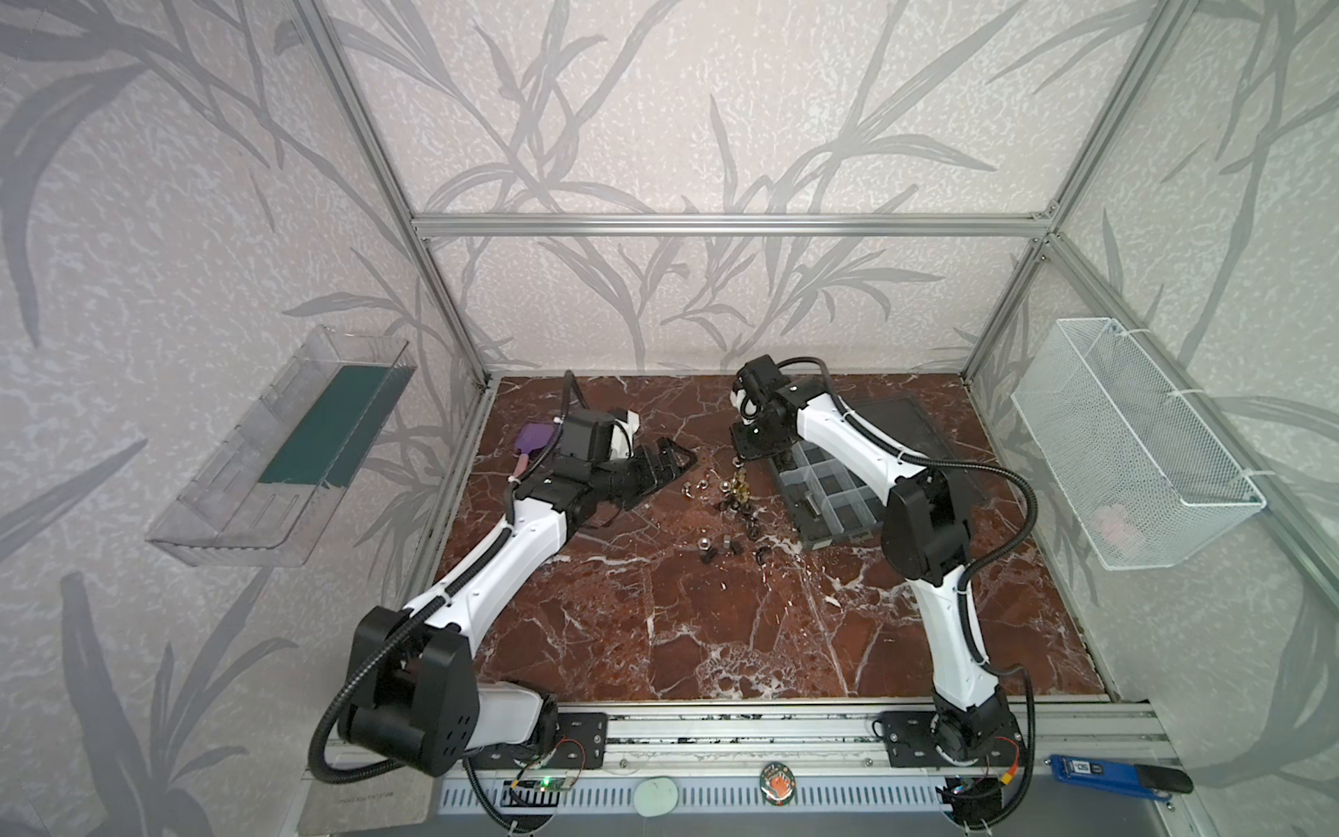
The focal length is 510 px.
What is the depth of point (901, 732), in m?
0.756
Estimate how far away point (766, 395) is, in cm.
78.5
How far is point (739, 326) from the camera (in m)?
1.192
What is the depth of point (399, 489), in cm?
97.0
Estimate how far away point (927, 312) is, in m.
1.165
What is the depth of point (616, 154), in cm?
89.2
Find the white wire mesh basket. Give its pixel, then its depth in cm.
(1143, 496), 77.6 cm
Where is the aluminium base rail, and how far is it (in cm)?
(611, 759), 74.4 cm
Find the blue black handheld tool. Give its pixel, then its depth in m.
(1145, 781), 0.743 m
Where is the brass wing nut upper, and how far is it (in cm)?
(743, 490), 102.4 cm
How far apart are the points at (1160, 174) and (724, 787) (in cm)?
109.6
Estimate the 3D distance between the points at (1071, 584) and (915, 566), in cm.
59.0
